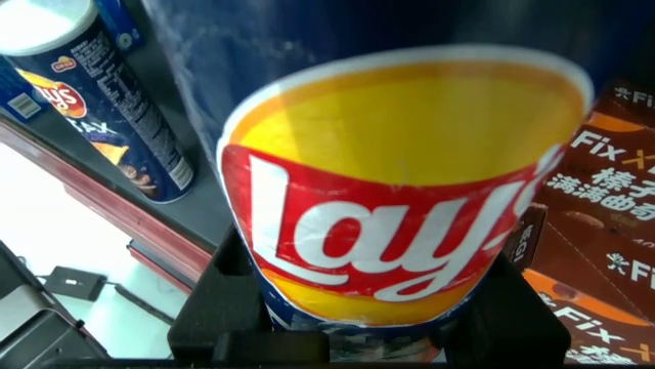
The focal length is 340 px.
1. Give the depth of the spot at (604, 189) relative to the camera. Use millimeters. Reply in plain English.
Maybe 223mm.
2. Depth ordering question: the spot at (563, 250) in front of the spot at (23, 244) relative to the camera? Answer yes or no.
yes
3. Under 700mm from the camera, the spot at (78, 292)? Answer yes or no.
no
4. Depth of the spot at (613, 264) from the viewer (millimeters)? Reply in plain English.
I'd estimate 142mm.
